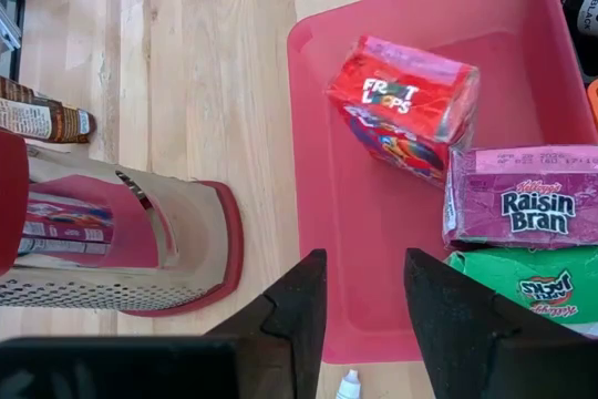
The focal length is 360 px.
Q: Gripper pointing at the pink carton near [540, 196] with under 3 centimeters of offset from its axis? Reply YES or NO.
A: NO.
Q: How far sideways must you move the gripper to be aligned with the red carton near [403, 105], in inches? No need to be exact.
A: Looks like 1 inch to the right.
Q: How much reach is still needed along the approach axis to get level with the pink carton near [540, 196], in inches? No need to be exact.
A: 2 inches from the fingertips.
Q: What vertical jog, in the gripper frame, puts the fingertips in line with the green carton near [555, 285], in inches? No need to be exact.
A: Move the gripper 1 inch down.
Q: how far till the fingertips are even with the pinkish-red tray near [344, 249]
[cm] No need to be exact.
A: Around 17 centimeters to go.
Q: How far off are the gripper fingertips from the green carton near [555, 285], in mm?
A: It's 91 millimeters.
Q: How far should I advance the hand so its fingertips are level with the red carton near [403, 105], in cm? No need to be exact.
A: Looks like 10 centimeters.
